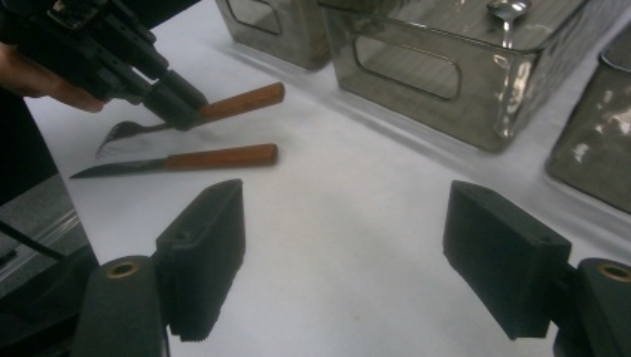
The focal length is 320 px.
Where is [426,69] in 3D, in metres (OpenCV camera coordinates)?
(0.094, -0.093, 0.273)

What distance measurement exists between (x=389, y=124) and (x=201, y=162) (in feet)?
0.496

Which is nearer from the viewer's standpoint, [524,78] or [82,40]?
[524,78]

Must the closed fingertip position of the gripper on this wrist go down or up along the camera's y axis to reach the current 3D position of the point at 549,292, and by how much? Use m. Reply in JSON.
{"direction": "down", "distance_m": 0.018}

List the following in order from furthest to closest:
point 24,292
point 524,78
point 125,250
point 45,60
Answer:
point 24,292
point 125,250
point 45,60
point 524,78

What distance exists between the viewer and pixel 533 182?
19.5 centimetres

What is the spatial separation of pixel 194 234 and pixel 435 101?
191 mm

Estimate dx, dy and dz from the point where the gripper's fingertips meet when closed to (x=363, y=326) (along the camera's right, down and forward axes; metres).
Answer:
(0.016, 0.070, 0.055)

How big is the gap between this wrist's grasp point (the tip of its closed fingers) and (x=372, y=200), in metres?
0.105

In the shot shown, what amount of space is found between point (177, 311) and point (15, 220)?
171.5cm

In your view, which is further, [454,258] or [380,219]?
[380,219]

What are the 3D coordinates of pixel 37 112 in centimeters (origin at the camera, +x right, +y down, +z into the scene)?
(-33.6, -8.1, 38.9)

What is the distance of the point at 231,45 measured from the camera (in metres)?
0.388

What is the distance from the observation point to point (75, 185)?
291 mm

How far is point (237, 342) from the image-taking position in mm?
176

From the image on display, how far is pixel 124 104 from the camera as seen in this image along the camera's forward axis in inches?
14.01

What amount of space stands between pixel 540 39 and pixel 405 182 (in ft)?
0.608

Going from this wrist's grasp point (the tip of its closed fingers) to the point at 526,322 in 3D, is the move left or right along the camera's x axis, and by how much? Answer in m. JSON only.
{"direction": "right", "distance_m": 0.038}

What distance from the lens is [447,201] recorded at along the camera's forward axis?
0.656ft

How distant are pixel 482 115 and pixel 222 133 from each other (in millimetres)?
207

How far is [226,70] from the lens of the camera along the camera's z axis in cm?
35.3

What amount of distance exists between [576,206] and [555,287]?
148mm

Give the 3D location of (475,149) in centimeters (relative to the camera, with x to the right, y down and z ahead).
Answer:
(10.9, -2.0, 21.8)

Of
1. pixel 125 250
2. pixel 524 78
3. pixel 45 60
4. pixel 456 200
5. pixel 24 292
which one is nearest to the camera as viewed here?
pixel 456 200

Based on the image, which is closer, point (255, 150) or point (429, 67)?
point (255, 150)

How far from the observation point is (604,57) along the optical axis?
5.37 inches

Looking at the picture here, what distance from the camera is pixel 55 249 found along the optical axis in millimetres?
1166
